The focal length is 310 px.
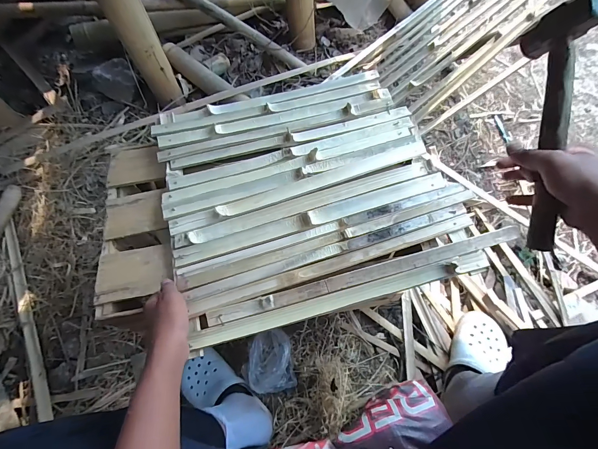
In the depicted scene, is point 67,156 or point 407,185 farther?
point 67,156

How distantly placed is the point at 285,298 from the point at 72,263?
718 millimetres

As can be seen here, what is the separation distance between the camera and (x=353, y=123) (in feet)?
2.124

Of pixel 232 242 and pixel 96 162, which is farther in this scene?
pixel 96 162

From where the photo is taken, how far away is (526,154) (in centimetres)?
36.3

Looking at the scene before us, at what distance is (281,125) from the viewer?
63.9cm

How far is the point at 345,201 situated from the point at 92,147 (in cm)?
89.6

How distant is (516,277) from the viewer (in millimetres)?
822

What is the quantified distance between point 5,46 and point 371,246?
149.9 centimetres

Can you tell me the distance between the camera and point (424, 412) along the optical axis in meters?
0.535

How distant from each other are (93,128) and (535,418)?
51.50 inches

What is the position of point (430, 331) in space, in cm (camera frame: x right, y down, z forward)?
(33.0, 26.7, 78.4)

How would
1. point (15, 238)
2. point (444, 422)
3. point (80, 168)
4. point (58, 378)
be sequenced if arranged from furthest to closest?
point (80, 168) → point (15, 238) → point (58, 378) → point (444, 422)

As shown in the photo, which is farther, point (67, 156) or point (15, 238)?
point (67, 156)

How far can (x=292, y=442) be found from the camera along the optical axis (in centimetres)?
65.3

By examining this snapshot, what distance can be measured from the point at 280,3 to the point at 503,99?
2.874 ft

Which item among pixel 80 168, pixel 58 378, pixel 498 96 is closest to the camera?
pixel 58 378

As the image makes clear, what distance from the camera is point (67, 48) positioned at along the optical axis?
4.142 feet

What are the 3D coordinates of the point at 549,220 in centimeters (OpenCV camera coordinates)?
(29.5, -0.5, 36.9)

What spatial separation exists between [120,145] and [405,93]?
37.50 inches

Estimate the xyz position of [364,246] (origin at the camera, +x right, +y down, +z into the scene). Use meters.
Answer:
(0.110, 0.038, 0.524)

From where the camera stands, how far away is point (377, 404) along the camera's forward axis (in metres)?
0.556

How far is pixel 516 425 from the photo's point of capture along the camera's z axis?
0.410 m
